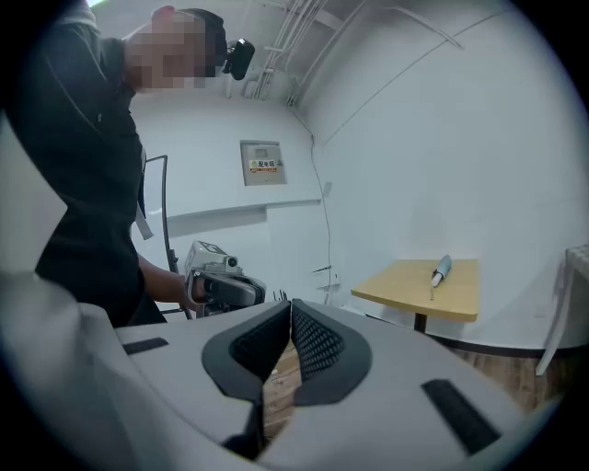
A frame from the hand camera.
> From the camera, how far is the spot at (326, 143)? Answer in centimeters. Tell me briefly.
Estimated at 147.1cm.
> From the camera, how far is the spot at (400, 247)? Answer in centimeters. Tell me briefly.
Estimated at 96.3cm.
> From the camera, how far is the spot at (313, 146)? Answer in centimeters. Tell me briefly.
Estimated at 163.9cm.
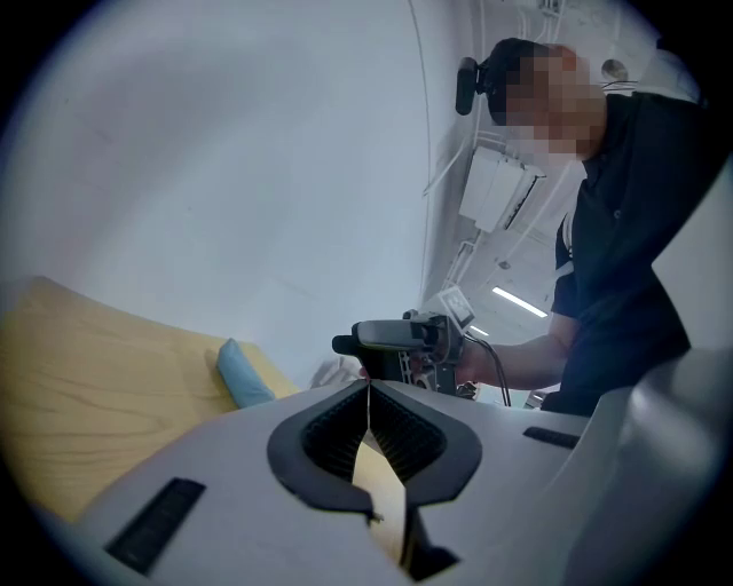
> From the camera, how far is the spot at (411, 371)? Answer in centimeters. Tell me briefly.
Estimated at 20.3cm.
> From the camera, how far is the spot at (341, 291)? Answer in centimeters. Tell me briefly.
Estimated at 86.4cm.
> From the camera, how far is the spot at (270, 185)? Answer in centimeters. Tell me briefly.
Estimated at 35.3cm.
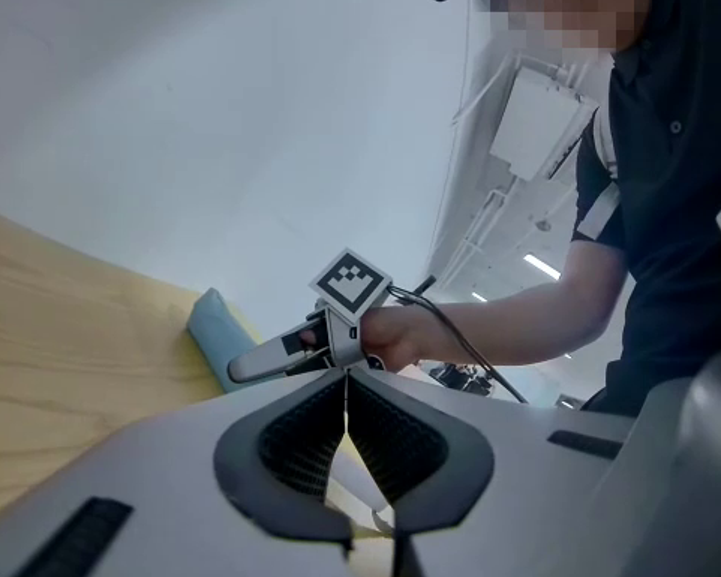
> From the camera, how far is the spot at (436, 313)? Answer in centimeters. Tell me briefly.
Estimated at 23.5cm.
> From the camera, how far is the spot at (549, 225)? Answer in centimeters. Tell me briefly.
Estimated at 218.8cm.
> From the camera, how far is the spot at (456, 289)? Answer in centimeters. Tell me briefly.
Estimated at 633.5cm.
